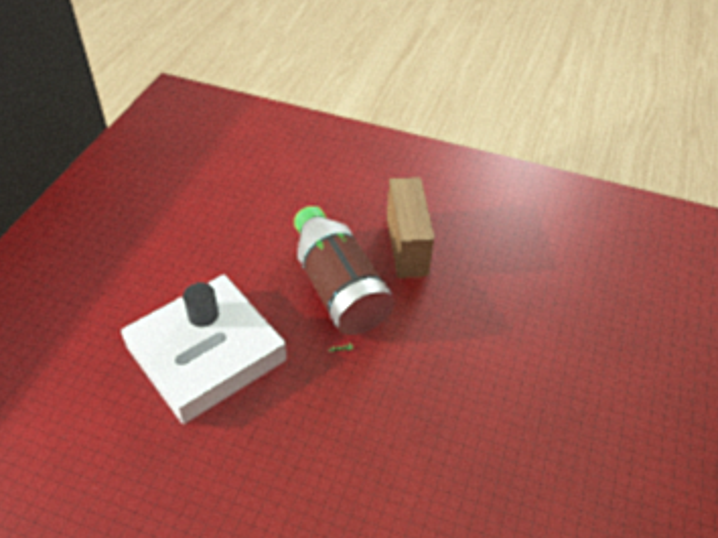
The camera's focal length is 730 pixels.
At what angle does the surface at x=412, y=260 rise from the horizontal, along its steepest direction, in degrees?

90°

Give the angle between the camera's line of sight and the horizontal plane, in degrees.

49°

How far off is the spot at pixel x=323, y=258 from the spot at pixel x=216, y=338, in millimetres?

118 mm

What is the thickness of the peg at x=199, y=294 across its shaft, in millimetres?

28 mm

